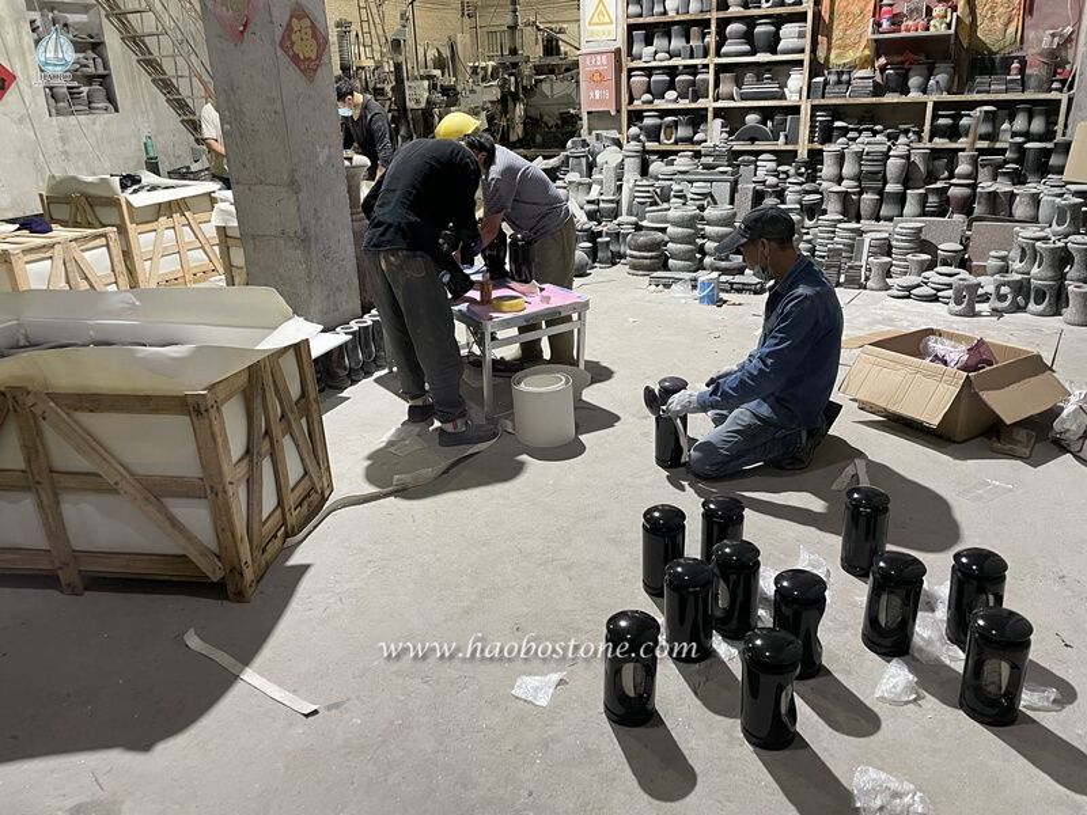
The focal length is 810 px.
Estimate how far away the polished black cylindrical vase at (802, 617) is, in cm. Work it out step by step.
Edge pixels: (806, 569), (799, 679)
Real size ≈ 35.8 cm
Size in pixels = √((806 − 799)² + (679 − 569)²) = 110 px
Distance = focal length × real size / size in pixels = 810 × 35.8 / 110 = 263.6 cm
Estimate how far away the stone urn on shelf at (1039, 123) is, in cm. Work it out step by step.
Edge pixels: (1038, 106), (1038, 140)
Real size ≈ 36.1 cm
Size in pixels = 140 − 106 = 34 px
Distance = focal length × real size / size in pixels = 810 × 36.1 / 34 = 860.0 cm
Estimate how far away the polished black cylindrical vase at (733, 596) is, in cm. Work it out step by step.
Edge pixels: (736, 539), (736, 641)
Real size ≈ 35.4 cm
Size in pixels = 641 − 539 = 102 px
Distance = focal length × real size / size in pixels = 810 × 35.4 / 102 = 281.1 cm
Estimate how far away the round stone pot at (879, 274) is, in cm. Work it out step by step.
Edge pixels: (880, 257), (876, 291)
Real size ≈ 31.9 cm
Size in pixels = √((880 − 876)² + (291 − 257)²) = 34 px
Distance = focal length × real size / size in pixels = 810 × 31.9 / 34 = 760.0 cm
